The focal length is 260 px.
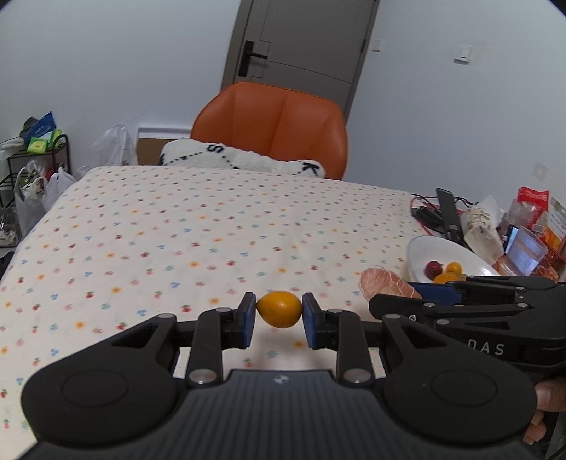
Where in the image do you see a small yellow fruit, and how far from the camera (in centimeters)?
(279, 309), 14.3 centimeters

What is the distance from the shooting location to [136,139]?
1333 mm

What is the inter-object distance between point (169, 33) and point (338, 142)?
4.130 ft

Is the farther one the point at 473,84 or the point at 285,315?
the point at 473,84

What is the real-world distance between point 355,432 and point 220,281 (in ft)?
0.678

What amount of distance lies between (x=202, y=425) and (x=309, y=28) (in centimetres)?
180.5

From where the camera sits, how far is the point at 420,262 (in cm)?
30.0

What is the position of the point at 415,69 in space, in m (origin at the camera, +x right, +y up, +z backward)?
(0.704, 0.877, -1.040)

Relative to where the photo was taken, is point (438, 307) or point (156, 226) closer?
point (438, 307)

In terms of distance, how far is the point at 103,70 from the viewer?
1.056 meters

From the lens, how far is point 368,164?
149.3cm

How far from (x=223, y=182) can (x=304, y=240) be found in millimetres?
179

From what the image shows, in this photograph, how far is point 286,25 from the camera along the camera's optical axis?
1.209m

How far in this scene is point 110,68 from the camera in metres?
1.066

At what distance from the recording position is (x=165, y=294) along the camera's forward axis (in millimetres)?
204

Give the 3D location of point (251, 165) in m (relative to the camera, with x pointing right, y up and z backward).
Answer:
(-0.081, 0.195, -0.699)

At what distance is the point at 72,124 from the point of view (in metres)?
1.159

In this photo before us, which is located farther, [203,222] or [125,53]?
[125,53]
